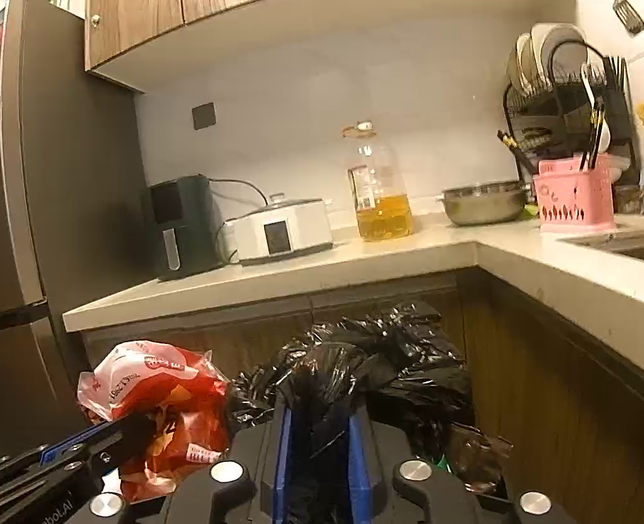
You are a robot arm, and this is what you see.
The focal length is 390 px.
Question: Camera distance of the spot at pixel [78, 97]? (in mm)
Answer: 974 millimetres

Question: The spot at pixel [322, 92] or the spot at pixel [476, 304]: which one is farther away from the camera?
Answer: the spot at pixel [322, 92]

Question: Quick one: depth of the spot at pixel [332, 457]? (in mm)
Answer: 111 millimetres

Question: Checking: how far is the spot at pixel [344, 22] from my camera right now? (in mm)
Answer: 1128 millimetres

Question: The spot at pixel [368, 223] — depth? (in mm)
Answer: 1075 millimetres

